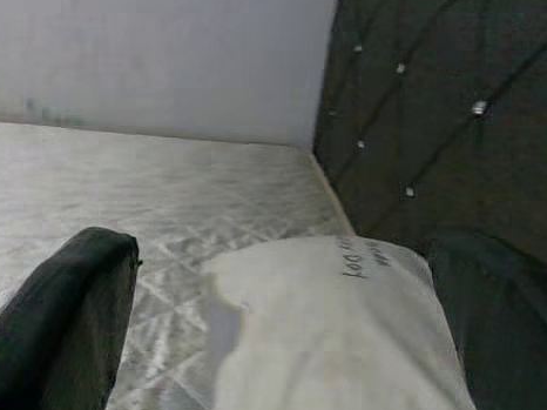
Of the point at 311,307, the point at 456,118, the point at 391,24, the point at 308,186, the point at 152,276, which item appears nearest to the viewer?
the point at 311,307

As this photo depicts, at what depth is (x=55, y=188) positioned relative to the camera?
3.345ft

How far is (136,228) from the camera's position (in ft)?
3.019

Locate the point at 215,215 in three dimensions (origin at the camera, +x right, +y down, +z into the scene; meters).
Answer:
(-0.123, 0.023, 1.006)

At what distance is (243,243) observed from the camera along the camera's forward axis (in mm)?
922

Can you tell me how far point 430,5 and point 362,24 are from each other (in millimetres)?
318

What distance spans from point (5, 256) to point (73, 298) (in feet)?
2.731

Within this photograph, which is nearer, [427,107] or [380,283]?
[380,283]

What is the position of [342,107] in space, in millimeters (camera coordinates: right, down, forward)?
(166, -235, 1172)

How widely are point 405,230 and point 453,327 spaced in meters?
0.715

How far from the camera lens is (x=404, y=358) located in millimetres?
441

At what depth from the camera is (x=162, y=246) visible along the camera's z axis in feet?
2.881

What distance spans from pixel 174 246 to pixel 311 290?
40.8 cm

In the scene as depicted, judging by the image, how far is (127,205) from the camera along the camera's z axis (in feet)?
3.272

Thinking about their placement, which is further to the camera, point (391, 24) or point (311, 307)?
point (391, 24)

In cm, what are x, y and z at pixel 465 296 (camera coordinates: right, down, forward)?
(3.6, 1.7, 9.1)

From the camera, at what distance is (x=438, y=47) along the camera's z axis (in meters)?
0.736

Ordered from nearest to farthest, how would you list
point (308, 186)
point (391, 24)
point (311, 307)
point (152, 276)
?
point (311, 307)
point (152, 276)
point (391, 24)
point (308, 186)

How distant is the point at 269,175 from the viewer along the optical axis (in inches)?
48.48

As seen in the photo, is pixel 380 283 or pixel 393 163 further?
pixel 393 163

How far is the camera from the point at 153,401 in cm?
57.4

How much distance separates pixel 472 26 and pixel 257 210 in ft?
1.828

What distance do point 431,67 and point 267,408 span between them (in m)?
0.573
